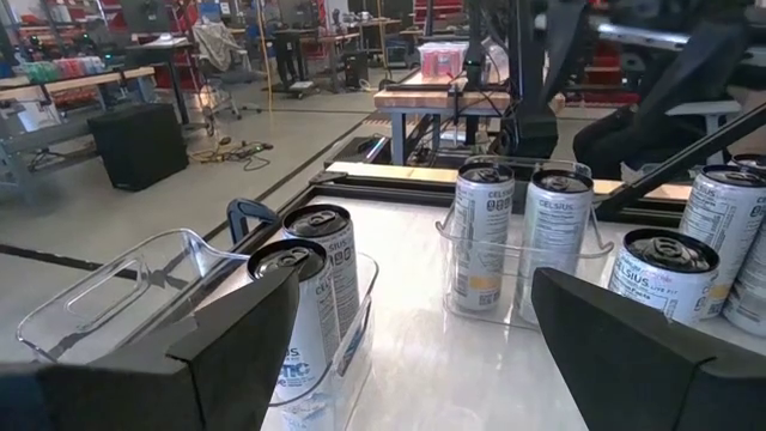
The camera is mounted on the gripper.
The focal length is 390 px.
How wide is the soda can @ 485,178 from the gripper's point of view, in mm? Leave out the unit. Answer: 50
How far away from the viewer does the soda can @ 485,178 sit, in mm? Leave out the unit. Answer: 383
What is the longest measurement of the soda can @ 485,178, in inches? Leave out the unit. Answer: 6.3
